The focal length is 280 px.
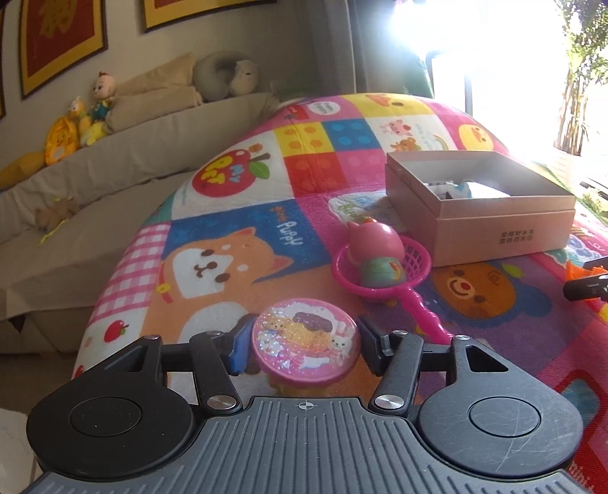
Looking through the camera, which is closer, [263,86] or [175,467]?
[175,467]

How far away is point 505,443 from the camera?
0.038 metres

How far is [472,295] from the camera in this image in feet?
0.704

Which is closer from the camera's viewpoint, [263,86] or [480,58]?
[263,86]

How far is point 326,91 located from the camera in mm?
1030

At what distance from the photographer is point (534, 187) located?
285 millimetres

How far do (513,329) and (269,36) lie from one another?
152.0cm

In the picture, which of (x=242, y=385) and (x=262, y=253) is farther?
(x=262, y=253)

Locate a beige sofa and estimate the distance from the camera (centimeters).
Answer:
(125,151), 104.4 centimeters

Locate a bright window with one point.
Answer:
(494, 57)

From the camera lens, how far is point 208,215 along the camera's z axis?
1.381 ft

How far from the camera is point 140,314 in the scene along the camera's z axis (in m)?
0.248

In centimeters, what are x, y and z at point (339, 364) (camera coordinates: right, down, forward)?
(1.4, 4.6, 10.8)

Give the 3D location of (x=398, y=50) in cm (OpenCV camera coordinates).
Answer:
(43.3, -92.4, 102.1)

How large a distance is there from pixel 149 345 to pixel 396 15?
1466 mm

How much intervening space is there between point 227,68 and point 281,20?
395mm

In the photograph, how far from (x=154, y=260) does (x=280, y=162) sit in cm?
27.2

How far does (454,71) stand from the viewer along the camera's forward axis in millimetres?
2274

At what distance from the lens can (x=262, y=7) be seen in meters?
1.037
